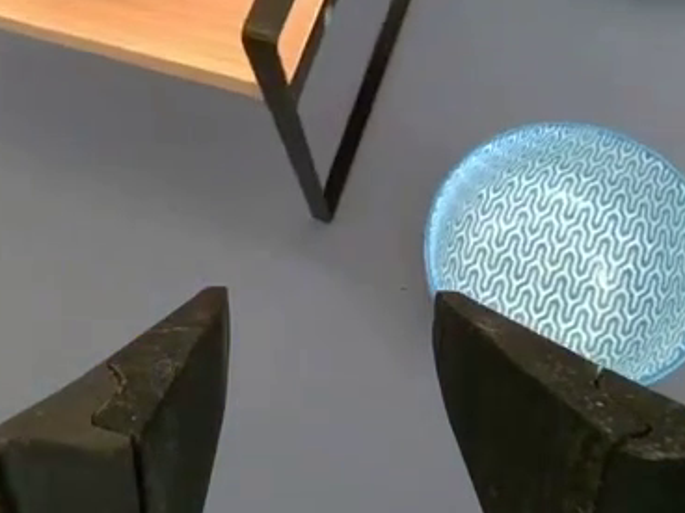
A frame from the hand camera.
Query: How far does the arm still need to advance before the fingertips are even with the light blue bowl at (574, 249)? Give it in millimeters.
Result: ~160 mm
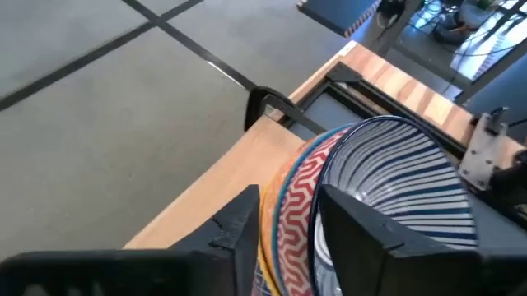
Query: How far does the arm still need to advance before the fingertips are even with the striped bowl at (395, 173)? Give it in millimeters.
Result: ~54 mm
